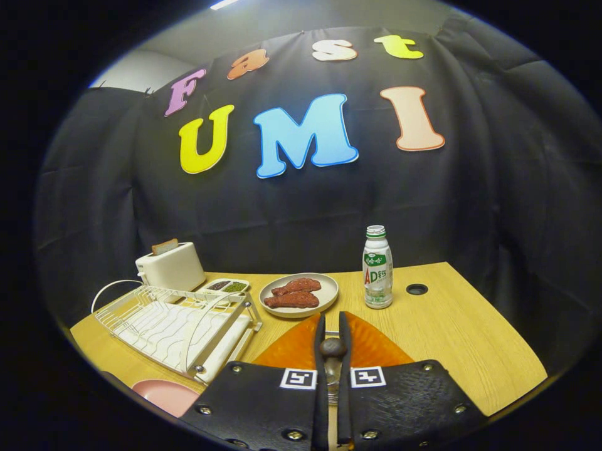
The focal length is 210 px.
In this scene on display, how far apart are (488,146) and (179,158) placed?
1210 mm

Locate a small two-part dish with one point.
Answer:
(227, 286)

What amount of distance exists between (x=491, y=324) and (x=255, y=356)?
42.3 centimetres

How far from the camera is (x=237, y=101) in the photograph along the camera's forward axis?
65.4 cm

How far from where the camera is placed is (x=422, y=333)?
253 mm

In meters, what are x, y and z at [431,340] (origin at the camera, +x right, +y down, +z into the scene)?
(0.199, 0.213, 0.228)

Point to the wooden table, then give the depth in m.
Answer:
(466, 338), 0.194 m

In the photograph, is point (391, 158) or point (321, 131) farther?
point (321, 131)

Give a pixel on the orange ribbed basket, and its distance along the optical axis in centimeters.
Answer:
[375, 346], 8.3 centimeters

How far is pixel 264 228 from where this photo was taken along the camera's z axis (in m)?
0.688

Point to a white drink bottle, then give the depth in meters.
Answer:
(377,268), 0.348 meters

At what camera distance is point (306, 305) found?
0.421 m

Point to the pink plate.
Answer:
(164, 394)

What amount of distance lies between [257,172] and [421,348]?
2.292 feet

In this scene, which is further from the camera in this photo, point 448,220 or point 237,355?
point 448,220

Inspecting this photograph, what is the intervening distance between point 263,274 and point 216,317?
0.322 metres

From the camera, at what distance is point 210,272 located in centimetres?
77.5

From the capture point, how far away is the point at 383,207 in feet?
1.860

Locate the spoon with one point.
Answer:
(332,347)

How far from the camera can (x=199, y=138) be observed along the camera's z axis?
71.7cm

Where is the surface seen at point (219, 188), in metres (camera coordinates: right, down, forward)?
(-0.306, -0.156, 0.715)

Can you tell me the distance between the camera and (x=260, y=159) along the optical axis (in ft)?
2.160

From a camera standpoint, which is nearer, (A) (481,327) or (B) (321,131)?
(A) (481,327)
